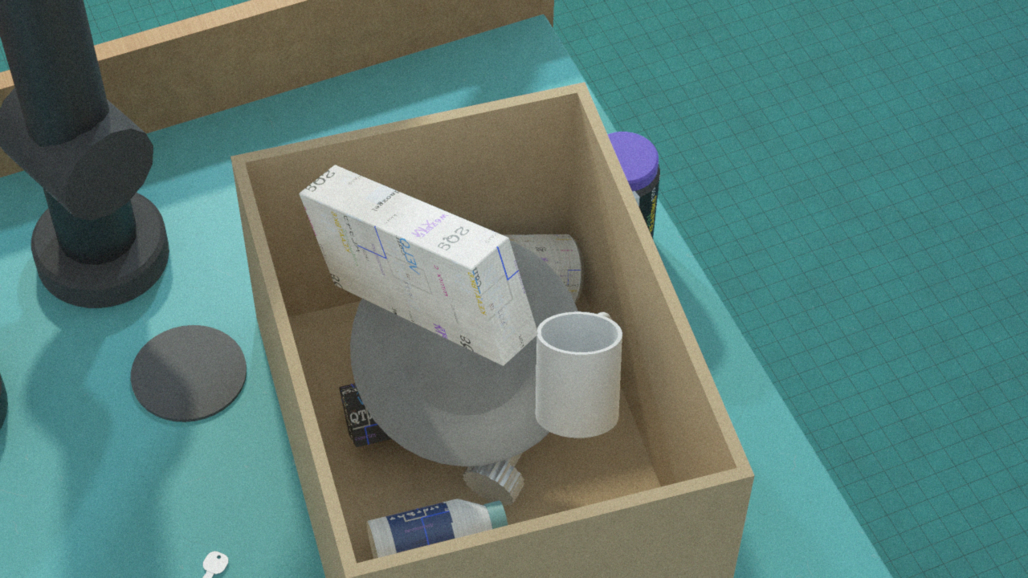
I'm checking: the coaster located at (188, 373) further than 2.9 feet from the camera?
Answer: Yes.
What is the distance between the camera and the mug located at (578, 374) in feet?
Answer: It's about 4.9 feet away.
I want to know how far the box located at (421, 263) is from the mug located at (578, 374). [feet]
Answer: Around 0.5 feet.
